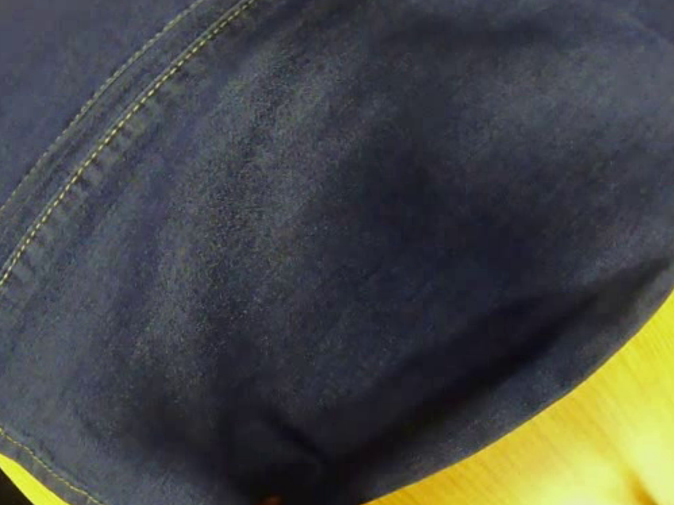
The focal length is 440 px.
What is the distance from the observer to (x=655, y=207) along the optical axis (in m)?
0.116

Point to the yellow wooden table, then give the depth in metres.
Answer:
[666,404], 0.109 metres

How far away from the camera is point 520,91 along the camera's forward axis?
124mm

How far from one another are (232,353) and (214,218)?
0.152 ft

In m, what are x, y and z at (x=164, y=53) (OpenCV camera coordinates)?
(-0.059, -0.084, 0.131)

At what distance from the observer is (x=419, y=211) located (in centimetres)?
12.4

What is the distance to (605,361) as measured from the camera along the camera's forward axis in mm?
110

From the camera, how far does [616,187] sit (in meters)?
0.119

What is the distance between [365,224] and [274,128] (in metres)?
0.043

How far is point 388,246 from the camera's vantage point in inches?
4.87

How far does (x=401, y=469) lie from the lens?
0.366 ft

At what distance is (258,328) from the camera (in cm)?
12.2

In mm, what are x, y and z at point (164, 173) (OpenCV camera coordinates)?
(-54, -30, 129)

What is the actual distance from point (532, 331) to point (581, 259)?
30 millimetres

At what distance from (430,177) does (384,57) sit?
50mm
